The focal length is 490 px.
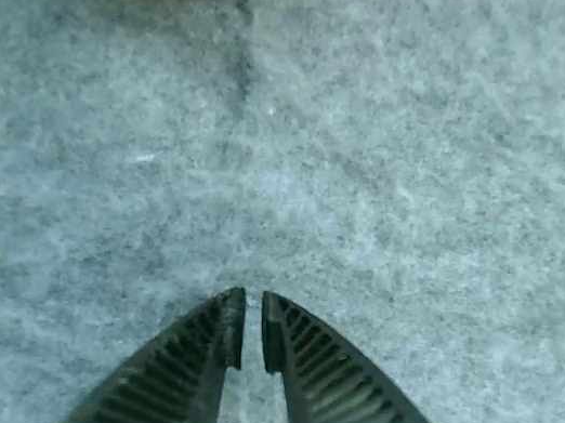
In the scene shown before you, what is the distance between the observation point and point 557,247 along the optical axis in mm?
142

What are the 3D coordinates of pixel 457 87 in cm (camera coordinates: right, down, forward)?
(5.2, -3.7, 14.5)

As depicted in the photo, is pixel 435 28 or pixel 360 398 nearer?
pixel 360 398

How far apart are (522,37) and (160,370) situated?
140 millimetres

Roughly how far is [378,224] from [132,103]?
0.252 ft

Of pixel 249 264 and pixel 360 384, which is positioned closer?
pixel 360 384

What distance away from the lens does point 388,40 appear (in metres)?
0.145

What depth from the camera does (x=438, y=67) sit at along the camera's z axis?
0.478 feet

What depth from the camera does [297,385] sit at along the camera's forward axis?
0.093 metres

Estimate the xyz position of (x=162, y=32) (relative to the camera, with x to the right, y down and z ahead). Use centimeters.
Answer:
(-3.4, -5.1, 14.1)

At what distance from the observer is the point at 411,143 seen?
0.142m

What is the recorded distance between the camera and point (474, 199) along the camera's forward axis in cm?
14.2

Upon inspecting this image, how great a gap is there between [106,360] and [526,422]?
0.379 ft

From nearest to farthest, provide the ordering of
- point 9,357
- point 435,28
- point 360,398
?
point 360,398 < point 9,357 < point 435,28

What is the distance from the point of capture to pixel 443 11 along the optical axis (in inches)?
5.83

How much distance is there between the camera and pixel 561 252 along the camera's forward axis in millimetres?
142

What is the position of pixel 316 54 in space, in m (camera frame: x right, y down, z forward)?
(0.010, -0.046, 0.143)

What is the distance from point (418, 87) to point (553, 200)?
5.2 centimetres

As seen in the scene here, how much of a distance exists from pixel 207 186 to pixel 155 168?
15mm

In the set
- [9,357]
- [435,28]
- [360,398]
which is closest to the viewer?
[360,398]

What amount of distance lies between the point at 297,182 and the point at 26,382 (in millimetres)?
87

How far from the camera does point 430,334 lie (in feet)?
0.447
